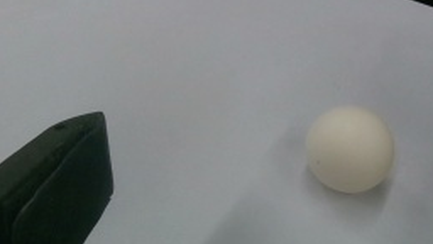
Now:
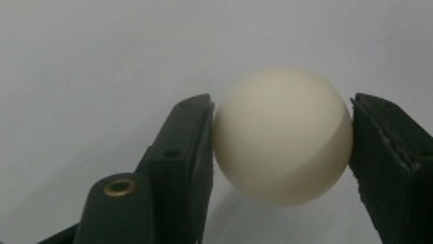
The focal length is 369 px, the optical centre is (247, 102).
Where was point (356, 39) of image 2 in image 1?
[337, 96]
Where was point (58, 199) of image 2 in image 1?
out of view
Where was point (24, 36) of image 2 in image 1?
[33, 109]
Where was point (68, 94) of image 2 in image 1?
hidden
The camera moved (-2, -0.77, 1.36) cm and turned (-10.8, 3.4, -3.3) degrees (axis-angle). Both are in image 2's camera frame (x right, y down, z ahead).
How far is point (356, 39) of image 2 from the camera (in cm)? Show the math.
Same point in image 1: (337, 96)
Lens distortion: small
Without the rotation = (337, 96) rotated by (10.8, -3.4, 3.3) degrees = (318, 31)
Shift in x = 318 − 356 = -38 px
Pixels from centre = 318 − 247 = 71 px
Depth = (focal length × move right − pixels from centre × move ahead) / shift = (369 × (-2) − 71 × 1.36) / (-38) = (-738 − 96.56) / (-38) = -834.56 / (-38) = 22.0 cm
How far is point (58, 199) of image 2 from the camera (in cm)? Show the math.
Same point in image 1: out of view, so can't triangulate
Estimated depth ≈ 13.1 cm
